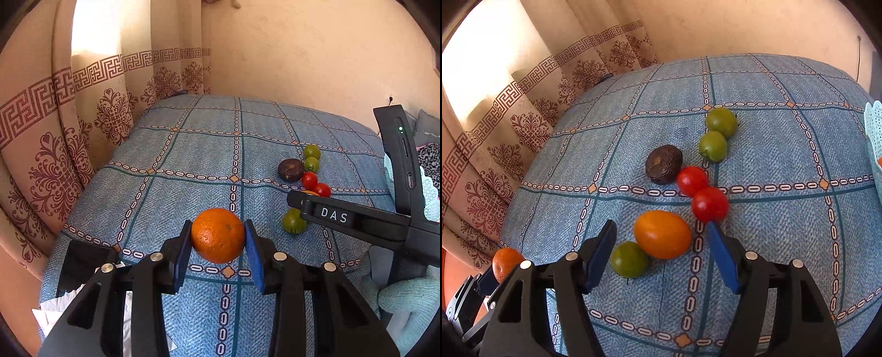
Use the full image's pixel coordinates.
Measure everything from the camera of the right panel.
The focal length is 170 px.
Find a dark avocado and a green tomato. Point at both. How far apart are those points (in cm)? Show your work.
Dark avocado: pixel (664, 163), depth ≈ 15.1 cm
Green tomato: pixel (629, 259), depth ≈ 11.2 cm
Gap in the image plane ≈ 7.7 cm
Depth gap = 15.1 - 11.2 = 3.9 cm
Total distance = sqrt(gap in the image plane^2 + depth gap^2) = sqrt(7.7^2 + 3.9^2) = 8.6 cm
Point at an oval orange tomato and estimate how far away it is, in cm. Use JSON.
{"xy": [662, 234], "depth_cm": 10.6}
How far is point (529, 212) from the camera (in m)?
0.22
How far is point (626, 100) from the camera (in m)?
0.29
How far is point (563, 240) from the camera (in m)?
0.17
